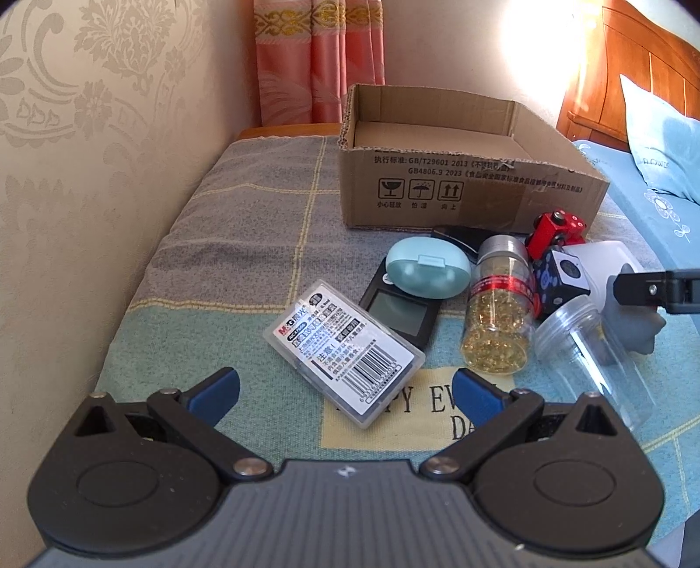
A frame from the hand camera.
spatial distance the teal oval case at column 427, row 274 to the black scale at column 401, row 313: 3 cm
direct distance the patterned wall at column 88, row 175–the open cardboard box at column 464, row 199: 30 cm
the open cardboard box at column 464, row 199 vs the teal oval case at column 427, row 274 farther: the open cardboard box
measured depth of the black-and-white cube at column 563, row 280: 17 cm
